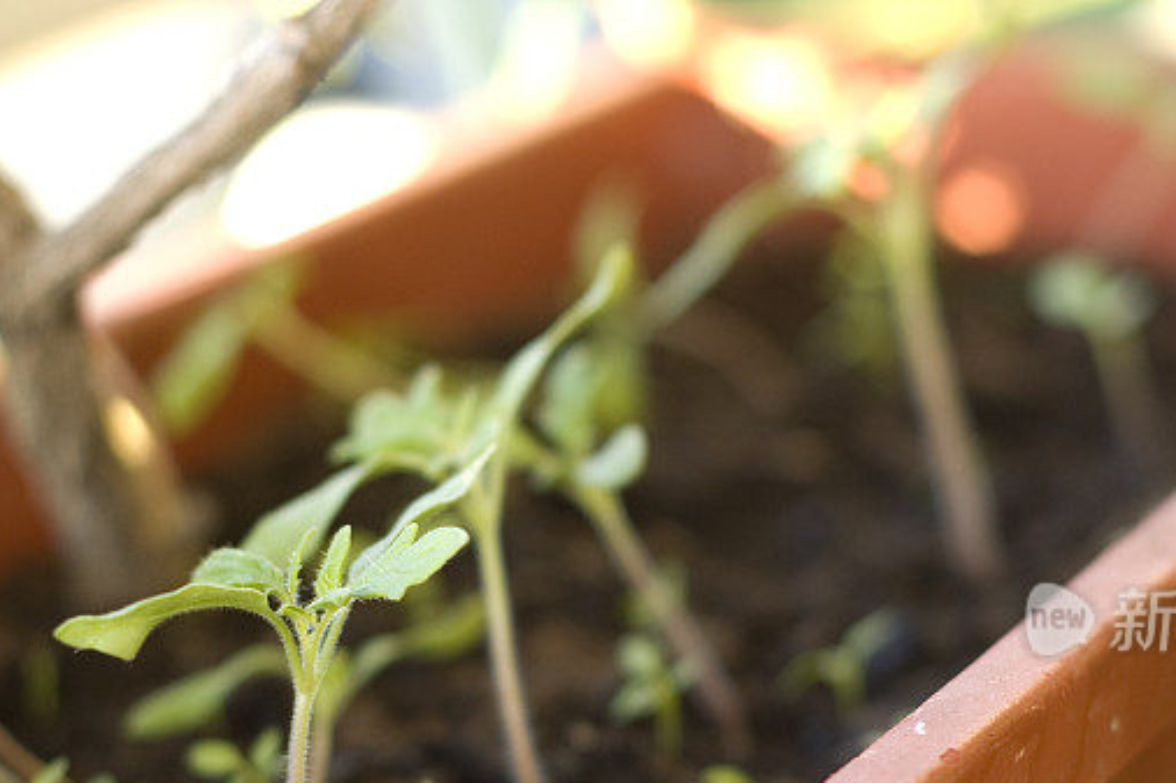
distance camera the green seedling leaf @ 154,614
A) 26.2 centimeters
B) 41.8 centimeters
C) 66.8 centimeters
A) 26.2 centimeters
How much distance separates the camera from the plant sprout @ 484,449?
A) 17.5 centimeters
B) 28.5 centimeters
B) 28.5 centimeters
